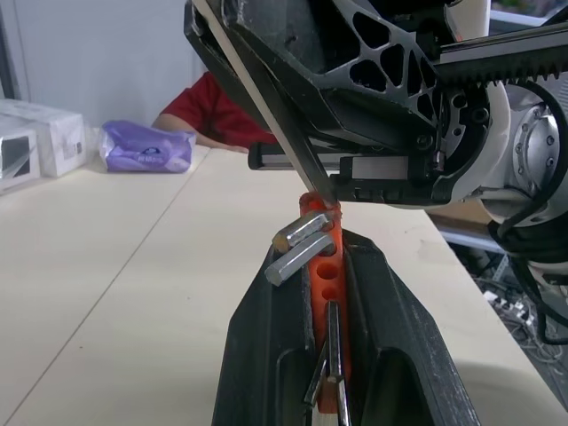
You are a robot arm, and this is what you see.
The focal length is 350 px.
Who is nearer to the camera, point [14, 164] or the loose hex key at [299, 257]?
the loose hex key at [299, 257]
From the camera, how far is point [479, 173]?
about 11.7 centimetres
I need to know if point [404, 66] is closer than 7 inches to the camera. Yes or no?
yes
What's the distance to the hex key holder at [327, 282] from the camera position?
about 7.4 centimetres
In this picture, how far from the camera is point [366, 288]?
about 6.7 centimetres
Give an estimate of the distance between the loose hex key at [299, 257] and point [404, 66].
about 4.7 centimetres
